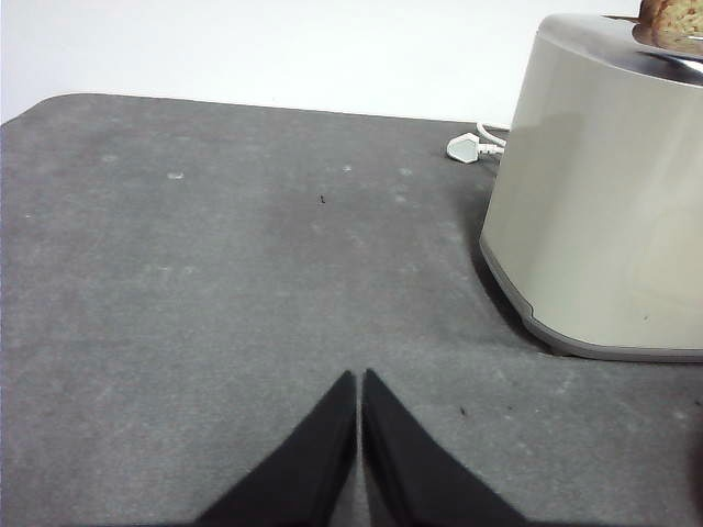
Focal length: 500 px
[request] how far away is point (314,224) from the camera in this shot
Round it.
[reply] 17 inches.
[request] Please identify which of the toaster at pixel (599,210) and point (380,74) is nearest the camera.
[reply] The toaster at pixel (599,210).
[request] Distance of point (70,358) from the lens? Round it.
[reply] 11 inches.
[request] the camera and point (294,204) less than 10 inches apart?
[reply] No.
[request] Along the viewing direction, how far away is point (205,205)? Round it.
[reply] 18 inches.
